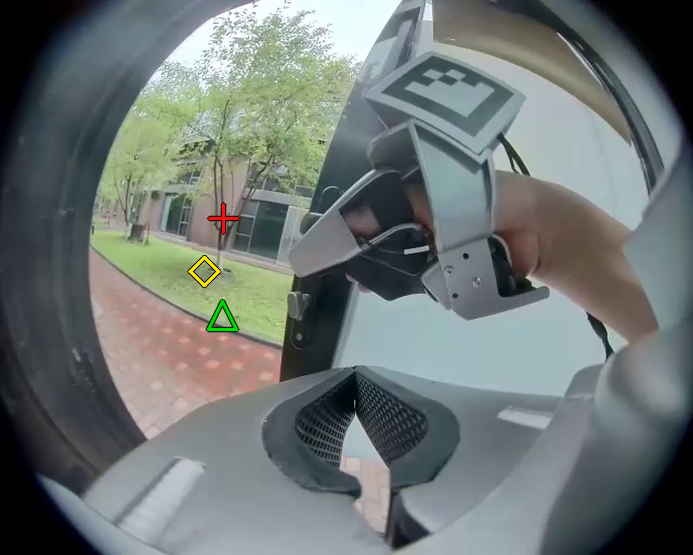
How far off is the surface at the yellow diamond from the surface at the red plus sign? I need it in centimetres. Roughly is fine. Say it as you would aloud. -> one hundred thirty-one centimetres
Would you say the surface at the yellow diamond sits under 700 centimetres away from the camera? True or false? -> true
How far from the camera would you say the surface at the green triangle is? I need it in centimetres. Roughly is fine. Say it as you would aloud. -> one hundred eighty-two centimetres
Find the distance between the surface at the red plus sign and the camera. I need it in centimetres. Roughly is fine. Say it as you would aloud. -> three hundred fourteen centimetres
